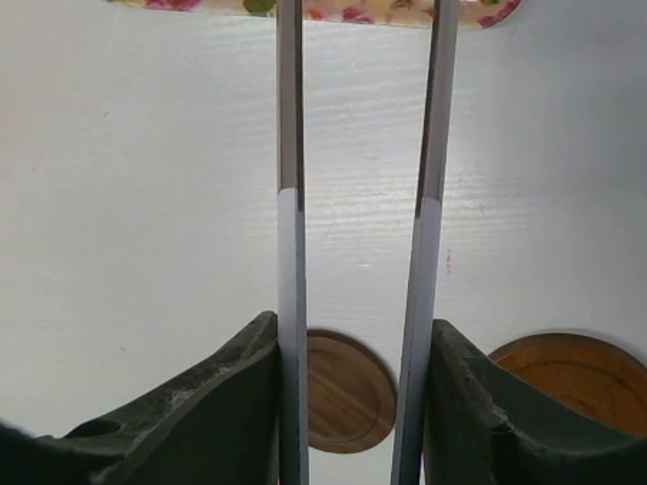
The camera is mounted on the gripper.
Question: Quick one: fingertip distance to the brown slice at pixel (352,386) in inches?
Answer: Something like 7.7 inches.

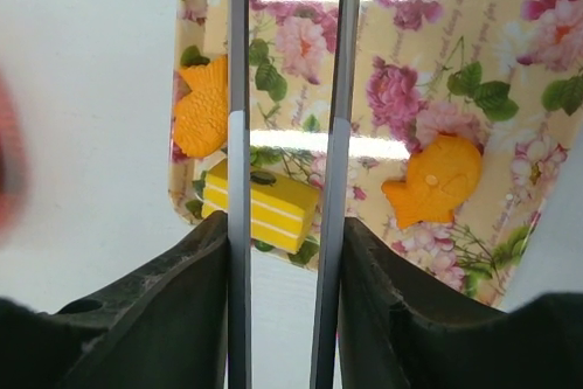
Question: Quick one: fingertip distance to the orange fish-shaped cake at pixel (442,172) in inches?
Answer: Something like 4.4 inches.

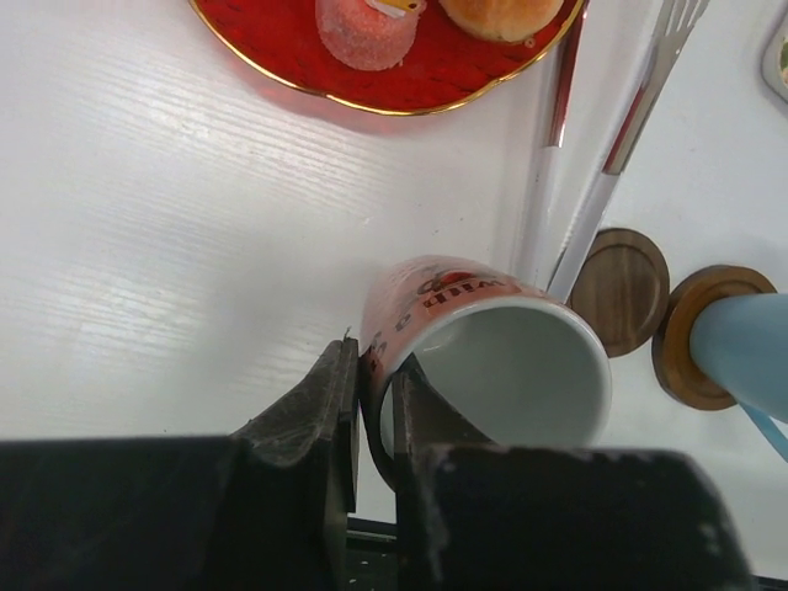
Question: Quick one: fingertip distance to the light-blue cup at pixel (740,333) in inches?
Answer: Something like 10.7 inches.

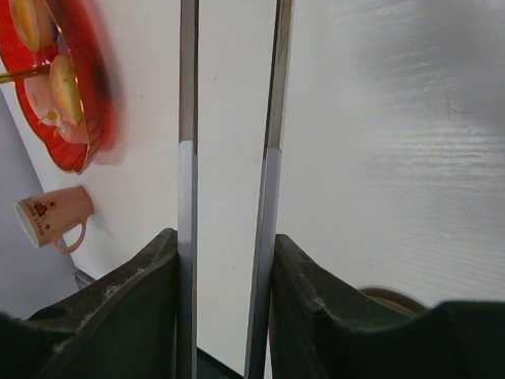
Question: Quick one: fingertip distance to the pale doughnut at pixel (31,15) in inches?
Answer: Something like 13.7 inches.

